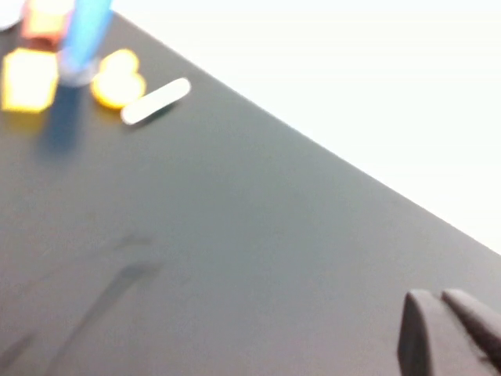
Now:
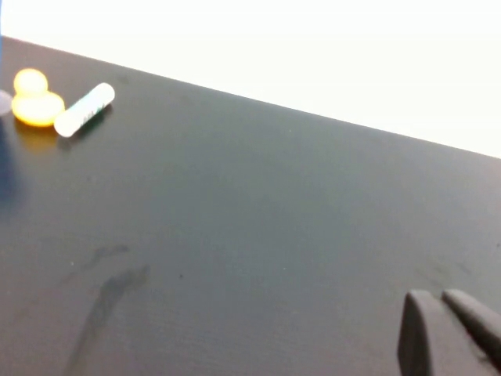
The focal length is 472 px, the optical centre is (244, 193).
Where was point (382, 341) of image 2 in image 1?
out of view
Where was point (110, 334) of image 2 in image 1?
[116, 313]
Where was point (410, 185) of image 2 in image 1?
[413, 260]
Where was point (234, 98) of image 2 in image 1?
[285, 126]
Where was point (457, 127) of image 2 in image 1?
[476, 219]
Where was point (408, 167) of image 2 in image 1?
[417, 242]
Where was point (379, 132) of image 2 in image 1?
[403, 200]
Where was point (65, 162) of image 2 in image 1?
[122, 145]
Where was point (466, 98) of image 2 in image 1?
[494, 197]
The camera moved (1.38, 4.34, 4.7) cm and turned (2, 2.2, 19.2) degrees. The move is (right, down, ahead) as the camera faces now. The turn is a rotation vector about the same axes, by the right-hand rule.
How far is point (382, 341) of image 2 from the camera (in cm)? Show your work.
Same point in image 1: out of view, so can't triangulate
Depth by eye: about 37.1 cm
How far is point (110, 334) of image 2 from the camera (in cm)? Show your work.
Same point in image 1: (116, 313)
Lens distortion: small
With the camera's turn undone = (116, 313) rotated by (-2, -2.2, -19.2) degrees = (146, 371)
Shift in y = 371 - 334 = 37 px
Pixels from centre = 371 - 193 = 178 px
Depth = (focal length * move down - pixels from centre * move ahead) / shift = (472 * 4.34 - 178 * 4.7) / 37 = (2048.48 - 836.6) / 37 = 1211.88 / 37 = 32.8 cm
